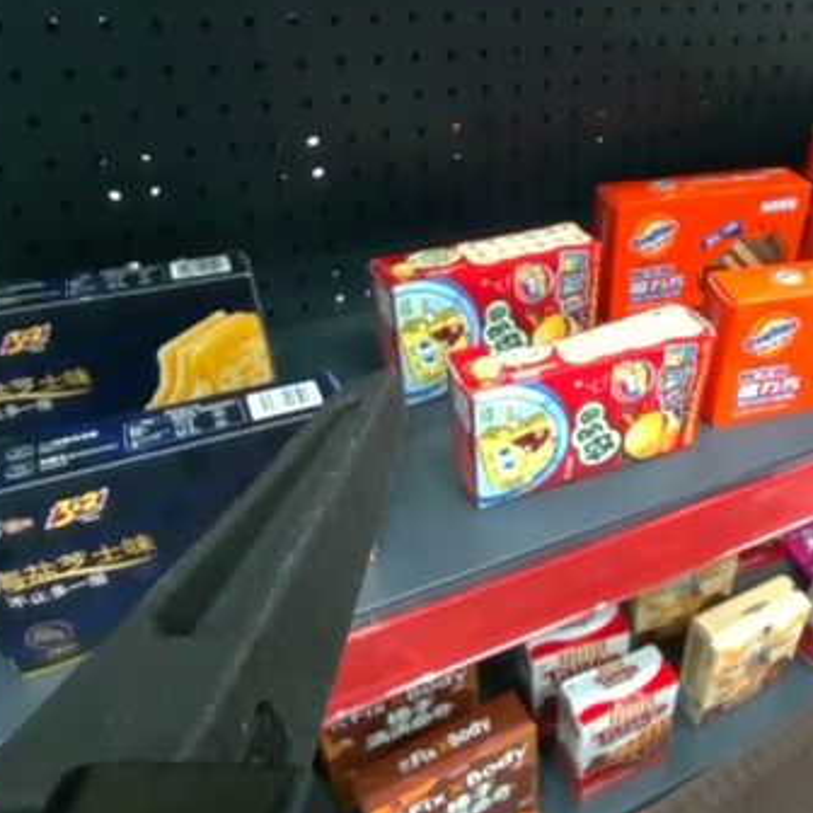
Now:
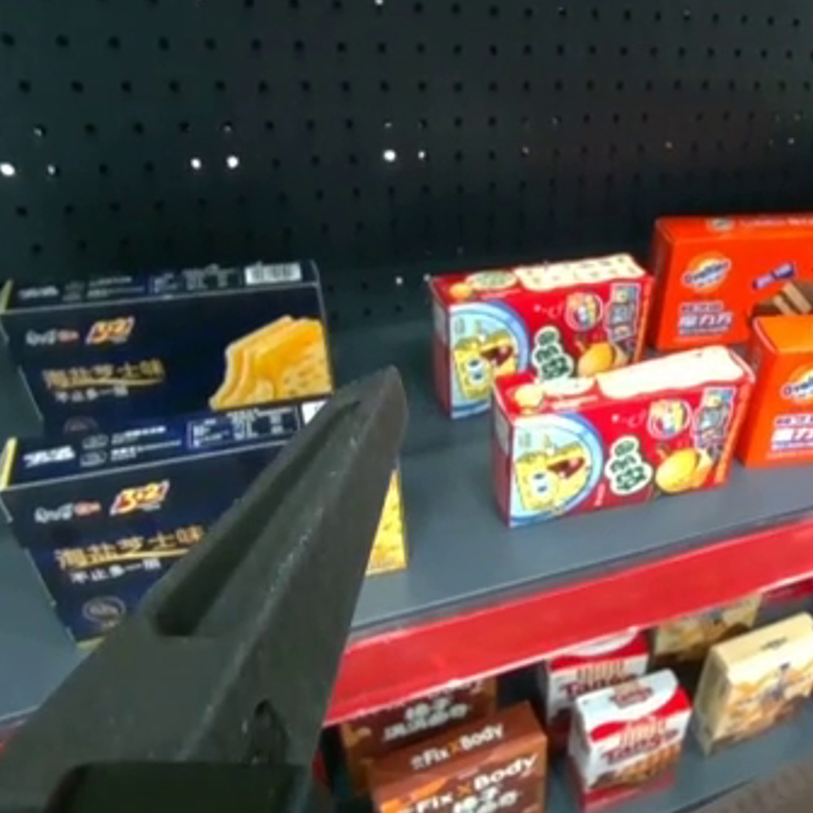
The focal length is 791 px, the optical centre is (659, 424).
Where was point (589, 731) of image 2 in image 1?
[577, 715]
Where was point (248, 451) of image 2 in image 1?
[191, 448]
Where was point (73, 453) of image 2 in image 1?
out of view
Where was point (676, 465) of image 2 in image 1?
[644, 430]
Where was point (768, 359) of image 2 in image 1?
[727, 313]
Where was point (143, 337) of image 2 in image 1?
[64, 344]
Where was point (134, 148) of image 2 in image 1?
[31, 145]
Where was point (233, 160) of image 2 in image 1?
[145, 156]
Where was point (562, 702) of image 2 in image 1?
[547, 690]
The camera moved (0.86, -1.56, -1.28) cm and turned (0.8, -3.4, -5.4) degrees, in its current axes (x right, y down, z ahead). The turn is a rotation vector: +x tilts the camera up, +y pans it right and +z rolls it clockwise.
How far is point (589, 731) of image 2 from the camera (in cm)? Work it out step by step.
Same point in image 1: (577, 715)
Lens distortion: small
Corrected for the turn = (577, 715) rotated by (-0.8, 3.4, 5.4) degrees = (596, 719)
Shift in y = 719 - 731 = -12 px
Pixels from centre = 719 - 424 = 295 px
Depth = (focal length * move down - pixels from centre * move ahead) / shift = (791 * (-1.56) - 295 * (-1.28)) / (-12) = (-1233.96 - (-377.6)) / (-12) = -856.36 / (-12) = 71.4 cm
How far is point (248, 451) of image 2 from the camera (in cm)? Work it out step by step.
Same point in image 1: (191, 448)
Lens distortion: small
Corrected for the turn = (191, 448) rotated by (-0.8, 3.4, 5.4) degrees = (251, 418)
Shift in y = 418 - 451 = -33 px
Pixels from centre = 418 - 424 = -6 px
Depth = (focal length * move down - pixels from centre * move ahead) / shift = (791 * (-1.56) - (-6) * (-1.28)) / (-33) = (-1233.96 - 7.68) / (-33) = -1241.64 / (-33) = 37.6 cm
